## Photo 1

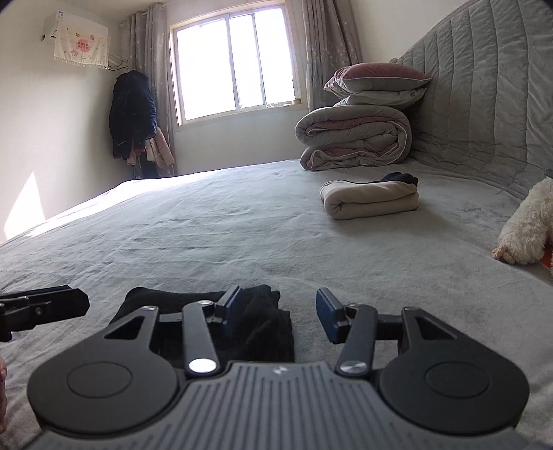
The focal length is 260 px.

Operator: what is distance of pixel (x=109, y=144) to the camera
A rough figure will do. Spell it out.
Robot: two hundred fourteen centimetres
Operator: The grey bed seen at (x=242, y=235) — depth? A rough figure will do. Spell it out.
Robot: forty-six centimetres
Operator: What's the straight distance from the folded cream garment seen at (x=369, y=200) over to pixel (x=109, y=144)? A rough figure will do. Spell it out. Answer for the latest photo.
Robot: two hundred sixty-eight centimetres
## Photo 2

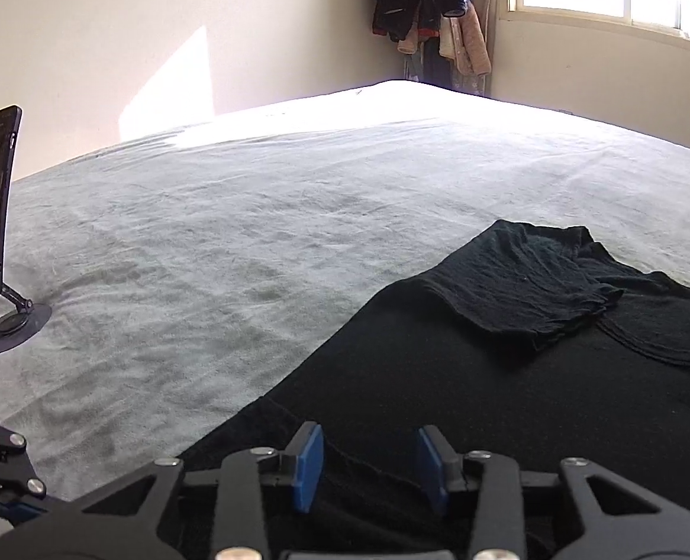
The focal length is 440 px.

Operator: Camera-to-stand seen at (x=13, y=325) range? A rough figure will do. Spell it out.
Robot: thirty-two centimetres
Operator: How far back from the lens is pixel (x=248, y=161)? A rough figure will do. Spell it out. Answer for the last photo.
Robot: sixty-nine centimetres
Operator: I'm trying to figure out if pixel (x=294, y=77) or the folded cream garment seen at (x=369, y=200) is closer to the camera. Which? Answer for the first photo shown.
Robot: the folded cream garment seen at (x=369, y=200)
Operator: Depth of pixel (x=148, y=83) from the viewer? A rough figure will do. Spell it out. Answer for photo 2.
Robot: one hundred forty-nine centimetres
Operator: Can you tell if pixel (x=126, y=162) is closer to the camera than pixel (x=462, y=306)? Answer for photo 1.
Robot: no
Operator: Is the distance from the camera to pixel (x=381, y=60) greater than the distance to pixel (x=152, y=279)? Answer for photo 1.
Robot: yes
